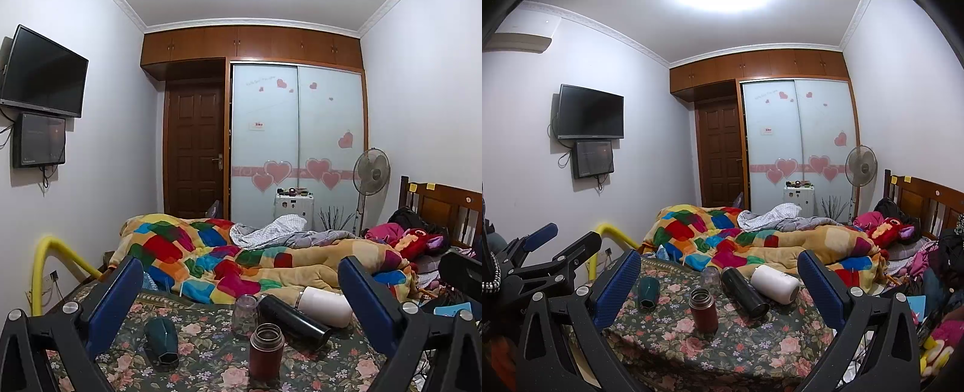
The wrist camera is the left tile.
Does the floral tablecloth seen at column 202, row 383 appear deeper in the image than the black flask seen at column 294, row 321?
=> Nope
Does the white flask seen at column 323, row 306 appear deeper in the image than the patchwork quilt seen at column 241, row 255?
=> Nope
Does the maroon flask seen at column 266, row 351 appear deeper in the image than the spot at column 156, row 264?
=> Nope
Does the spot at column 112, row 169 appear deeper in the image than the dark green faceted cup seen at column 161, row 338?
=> Yep
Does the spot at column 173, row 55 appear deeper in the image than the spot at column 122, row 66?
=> Yep
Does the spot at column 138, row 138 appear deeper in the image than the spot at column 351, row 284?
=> Yep
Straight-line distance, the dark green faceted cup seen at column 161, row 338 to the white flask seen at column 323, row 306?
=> Measured point to point, the dark green faceted cup seen at column 161, row 338 and the white flask seen at column 323, row 306 are 0.370 m apart.
